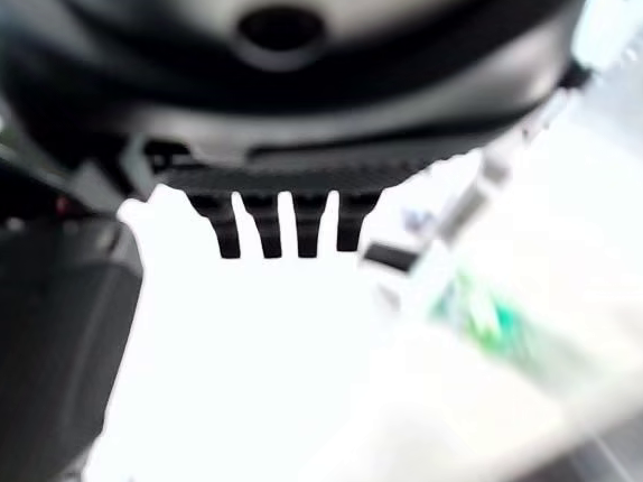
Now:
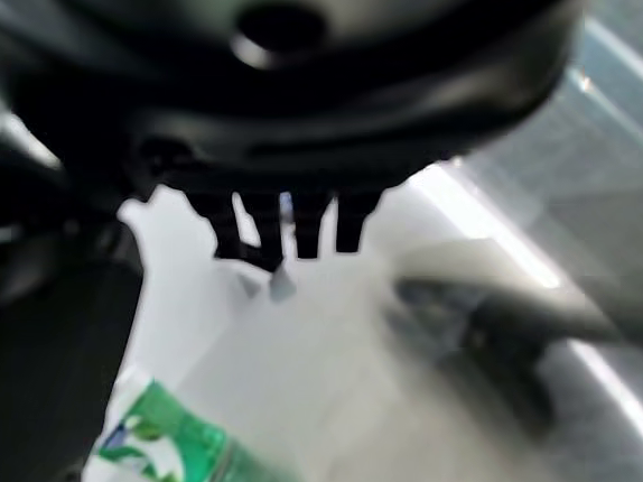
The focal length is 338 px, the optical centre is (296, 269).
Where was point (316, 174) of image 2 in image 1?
on the gripper
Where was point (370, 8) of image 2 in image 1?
on the gripper
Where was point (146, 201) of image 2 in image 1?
on the gripper
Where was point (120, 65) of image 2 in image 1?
on the gripper
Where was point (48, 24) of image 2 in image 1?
on the gripper
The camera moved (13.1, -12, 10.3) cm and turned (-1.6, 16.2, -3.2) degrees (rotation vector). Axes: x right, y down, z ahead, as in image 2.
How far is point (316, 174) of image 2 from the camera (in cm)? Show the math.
Same point in image 1: it moves with the camera, so can't triangulate
Depth by eye ≈ 7.0 cm
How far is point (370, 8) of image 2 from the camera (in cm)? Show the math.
Same point in image 1: it moves with the camera, so can't triangulate
Depth by eye ≈ 4.3 cm
